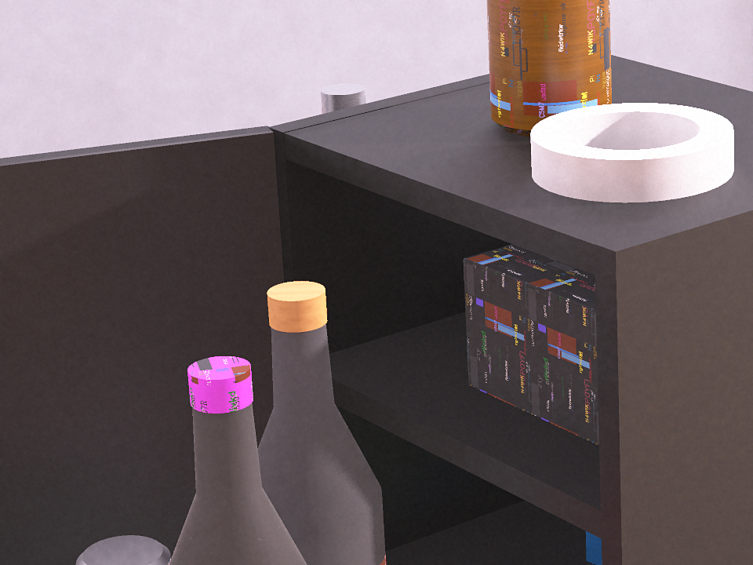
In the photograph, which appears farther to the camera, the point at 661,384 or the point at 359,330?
the point at 359,330

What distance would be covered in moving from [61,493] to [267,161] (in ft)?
0.809

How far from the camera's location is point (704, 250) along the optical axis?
1.233 metres

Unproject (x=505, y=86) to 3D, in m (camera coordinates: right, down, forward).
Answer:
(0.076, -0.115, 1.391)

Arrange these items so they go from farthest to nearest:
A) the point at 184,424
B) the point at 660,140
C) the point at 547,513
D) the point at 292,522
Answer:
1. the point at 547,513
2. the point at 184,424
3. the point at 660,140
4. the point at 292,522

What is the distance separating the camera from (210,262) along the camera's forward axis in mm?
1457

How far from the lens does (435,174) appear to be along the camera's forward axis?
1.338 m

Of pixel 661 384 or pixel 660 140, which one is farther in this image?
pixel 660 140

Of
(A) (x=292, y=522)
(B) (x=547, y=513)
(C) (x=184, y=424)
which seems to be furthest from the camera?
(B) (x=547, y=513)

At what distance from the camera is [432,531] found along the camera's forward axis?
1586 millimetres

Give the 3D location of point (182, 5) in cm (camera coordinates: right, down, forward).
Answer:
(-31.8, -45.4, 387.4)

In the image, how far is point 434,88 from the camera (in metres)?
1.512

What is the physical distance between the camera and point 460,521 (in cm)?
159.9

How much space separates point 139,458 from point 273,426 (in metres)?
0.277

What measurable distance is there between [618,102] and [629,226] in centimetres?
24.0

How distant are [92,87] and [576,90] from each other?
2.644 meters

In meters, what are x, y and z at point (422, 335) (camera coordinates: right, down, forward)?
(0.029, 0.034, 1.519)

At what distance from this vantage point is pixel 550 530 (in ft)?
5.190

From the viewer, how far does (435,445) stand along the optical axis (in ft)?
4.523

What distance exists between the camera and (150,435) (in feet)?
4.867

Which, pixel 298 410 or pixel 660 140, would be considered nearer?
pixel 298 410

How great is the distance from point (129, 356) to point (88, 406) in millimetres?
41

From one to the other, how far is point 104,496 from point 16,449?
0.214 feet
